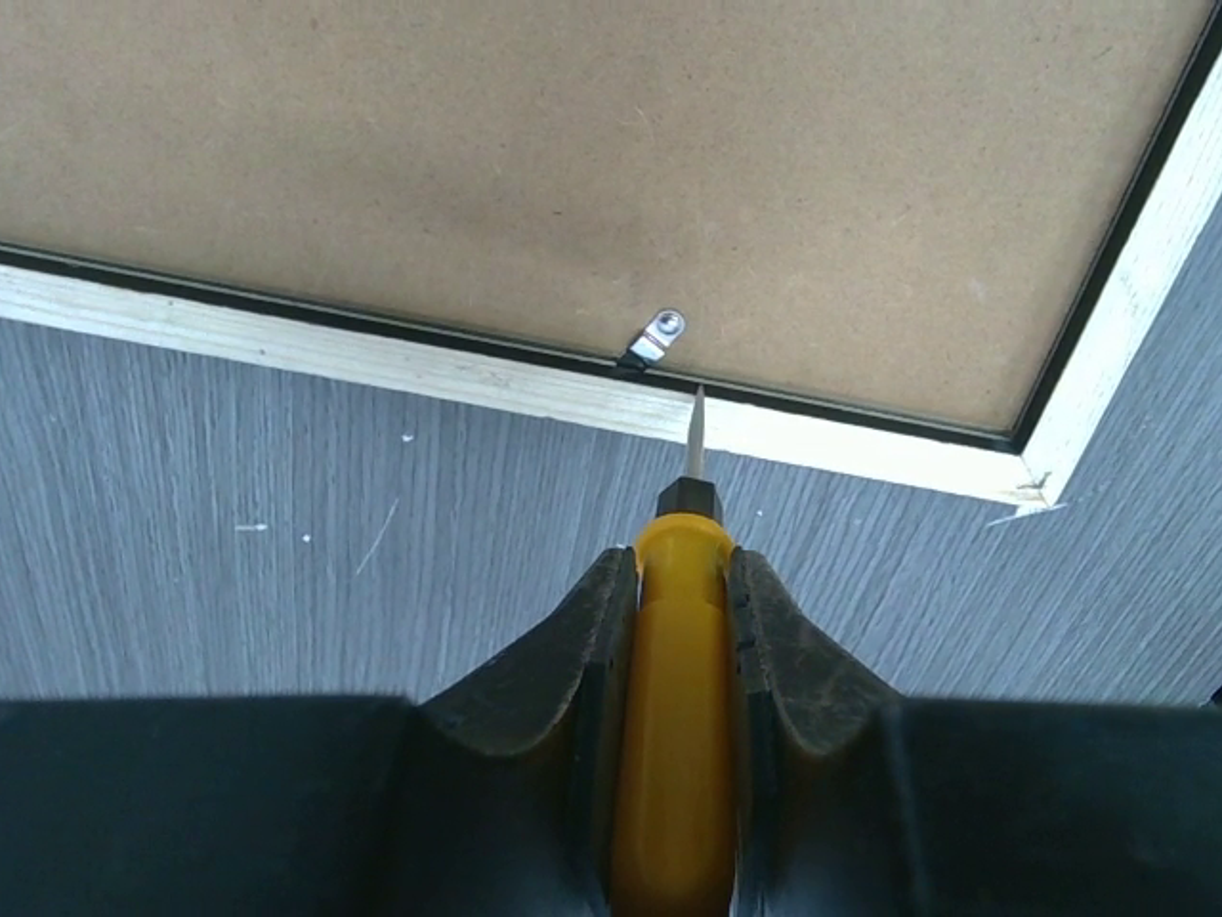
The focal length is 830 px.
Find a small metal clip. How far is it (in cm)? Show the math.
Pixel: (646, 348)
Opposite edges: (630, 370), (676, 314)
Span in the image = sqrt((676 - 630)^2 + (370 - 314)^2) = 72 px
Real span: about 1.9 cm
Distance from the camera = focal length * real span / span in the image = 830 * 1.9 / 72 = 21.9 cm
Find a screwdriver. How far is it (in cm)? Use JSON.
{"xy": [674, 839], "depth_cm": 9.0}
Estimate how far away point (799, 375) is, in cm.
21.7
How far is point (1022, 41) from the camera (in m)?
0.172
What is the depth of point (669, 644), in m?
0.114
